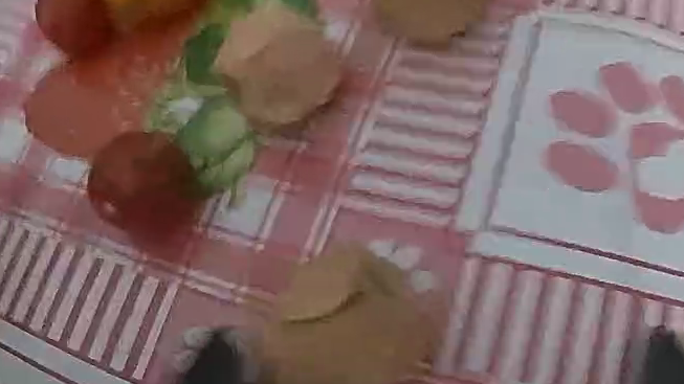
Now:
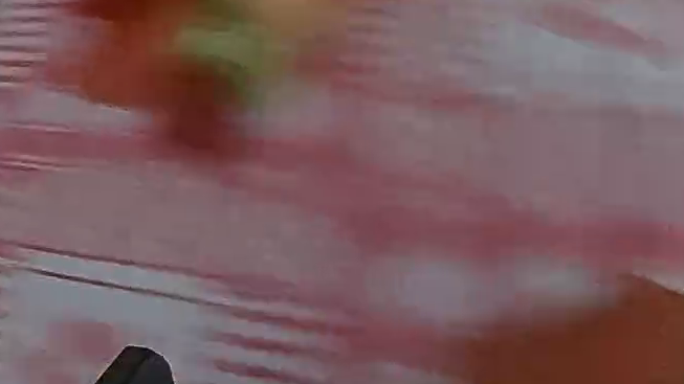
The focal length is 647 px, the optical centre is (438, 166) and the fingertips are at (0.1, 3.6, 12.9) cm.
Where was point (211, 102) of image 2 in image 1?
[167, 178]
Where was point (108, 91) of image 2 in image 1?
[65, 137]
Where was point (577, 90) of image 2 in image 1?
[569, 239]
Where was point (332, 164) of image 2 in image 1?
[281, 280]
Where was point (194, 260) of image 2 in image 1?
[111, 353]
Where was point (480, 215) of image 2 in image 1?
[432, 373]
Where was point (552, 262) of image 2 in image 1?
out of view
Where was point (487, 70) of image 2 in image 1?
[473, 200]
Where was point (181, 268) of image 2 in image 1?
[97, 359]
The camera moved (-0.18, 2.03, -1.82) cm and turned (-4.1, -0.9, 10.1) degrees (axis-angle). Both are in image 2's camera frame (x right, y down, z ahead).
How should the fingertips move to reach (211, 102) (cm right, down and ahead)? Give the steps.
In image 1: (167, 178)
Lens distortion: too large to triangulate
Depth by eye ≈ 16.7 cm
Right of the camera ≈ -6.2 cm
Down from the camera ≈ -1.7 cm
Offset = (right, down, depth) - fingertips = (-6.2, -1.7, 16.7) - (0.1, 3.6, 12.9) = (-6.3, -5.3, 3.8) cm
Would the fingertips close on that exact spot? no
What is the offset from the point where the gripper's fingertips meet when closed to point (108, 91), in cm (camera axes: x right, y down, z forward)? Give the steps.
In image 1: (65, 137)
Lens distortion: too large to triangulate
Depth by eye ≈ 17.5 cm
Right of the camera ≈ -9.9 cm
Down from the camera ≈ -2.2 cm
Offset = (right, down, depth) - fingertips = (-9.9, -2.2, 17.5) - (0.1, 3.6, 12.9) = (-10.0, -5.8, 4.6) cm
Would the fingertips close on that exact spot? no
